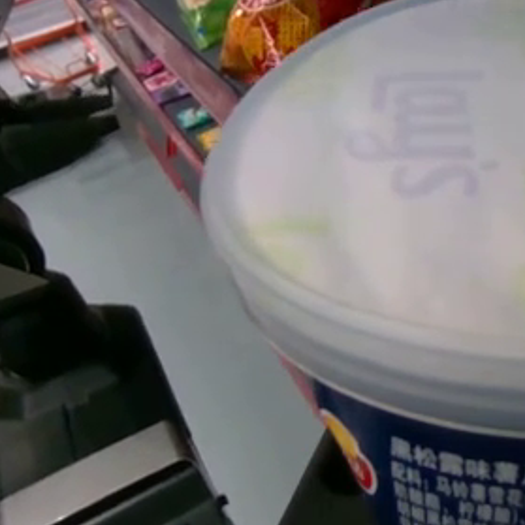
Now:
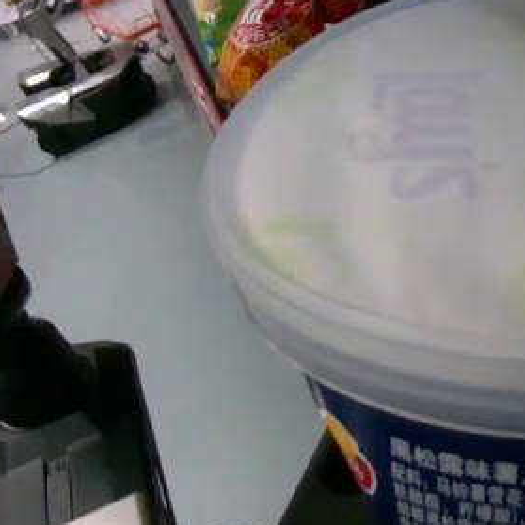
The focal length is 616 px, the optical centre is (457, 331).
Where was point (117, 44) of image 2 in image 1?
[50, 88]
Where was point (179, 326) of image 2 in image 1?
hidden
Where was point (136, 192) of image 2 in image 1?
[78, 229]
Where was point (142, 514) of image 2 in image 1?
[171, 437]
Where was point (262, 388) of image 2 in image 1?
[226, 406]
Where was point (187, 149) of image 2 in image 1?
[131, 185]
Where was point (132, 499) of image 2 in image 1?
[160, 426]
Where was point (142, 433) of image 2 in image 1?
[158, 376]
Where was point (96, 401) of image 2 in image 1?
[110, 351]
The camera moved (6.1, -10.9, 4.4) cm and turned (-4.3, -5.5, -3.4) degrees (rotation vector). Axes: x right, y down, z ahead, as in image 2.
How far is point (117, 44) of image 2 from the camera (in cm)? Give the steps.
In image 1: (50, 88)
Lens distortion: small
Corrected for the turn = (50, 88) rotated by (4.3, 5.5, 3.4) degrees = (134, 26)
Shift in y = 26 - 44 = -18 px
Pixels from centre = 26 - 331 = -305 px
Depth = (focal length · move down - pixels from centre · move ahead) / shift = (616 · (-10.9) - (-305) · 4.4) / (-18) = (-6714.4 - (-1342)) / (-18) = -5372.4 / (-18) = 298.5 cm
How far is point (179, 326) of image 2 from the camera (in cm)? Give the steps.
In image 1: hidden, so can't triangulate
Depth by eye ≈ 184.6 cm
